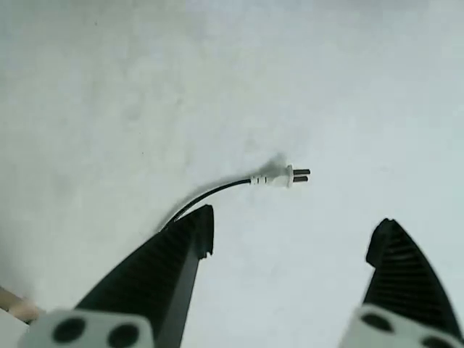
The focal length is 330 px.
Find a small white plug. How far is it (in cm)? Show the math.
Position in the image: (283, 177)
Endpoints: (251, 183), (310, 172)
Size in the image = sqrt((310 - 251)^2 + (183 - 172)^2) = 60 px
Physical size: about 5.6 cm
Distance = focal length * physical size / size in the image = 330 * 5.6 / 60 = 30.8 cm
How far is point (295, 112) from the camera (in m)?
0.294
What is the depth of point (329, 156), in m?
0.311
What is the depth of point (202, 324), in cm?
30.6
